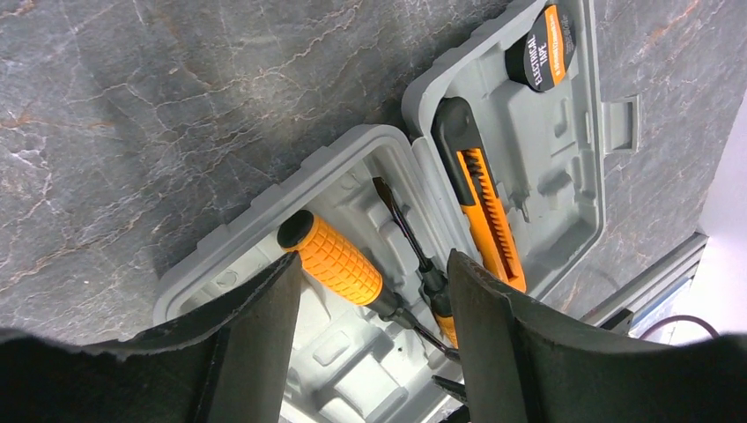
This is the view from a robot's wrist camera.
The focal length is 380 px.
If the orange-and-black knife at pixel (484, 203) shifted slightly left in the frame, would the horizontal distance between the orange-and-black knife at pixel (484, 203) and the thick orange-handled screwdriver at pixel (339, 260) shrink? yes
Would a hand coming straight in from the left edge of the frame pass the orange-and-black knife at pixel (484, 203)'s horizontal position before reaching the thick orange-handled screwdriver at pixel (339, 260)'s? no
